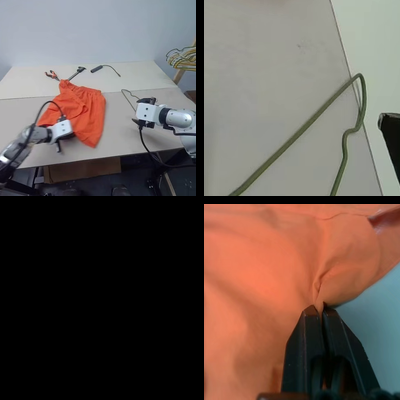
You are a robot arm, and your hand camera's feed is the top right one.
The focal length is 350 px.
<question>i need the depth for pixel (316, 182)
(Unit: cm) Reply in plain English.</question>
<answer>From the viewpoint of this photo, pixel (316, 182) is 27.4 centimeters away.</answer>
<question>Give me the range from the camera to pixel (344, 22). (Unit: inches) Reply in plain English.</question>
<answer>Measured from the camera, pixel (344, 22) is 14.3 inches away.</answer>
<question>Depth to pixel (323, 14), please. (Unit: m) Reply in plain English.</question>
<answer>From the lens, pixel (323, 14) is about 0.333 meters away.</answer>
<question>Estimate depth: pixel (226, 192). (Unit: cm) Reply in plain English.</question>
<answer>The estimated depth of pixel (226, 192) from the camera is 20.2 centimeters.</answer>
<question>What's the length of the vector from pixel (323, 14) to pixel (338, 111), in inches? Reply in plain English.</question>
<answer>The straight-line distance between pixel (323, 14) and pixel (338, 111) is 3.6 inches.</answer>
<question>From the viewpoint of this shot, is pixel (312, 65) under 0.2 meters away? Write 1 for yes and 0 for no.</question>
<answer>0</answer>
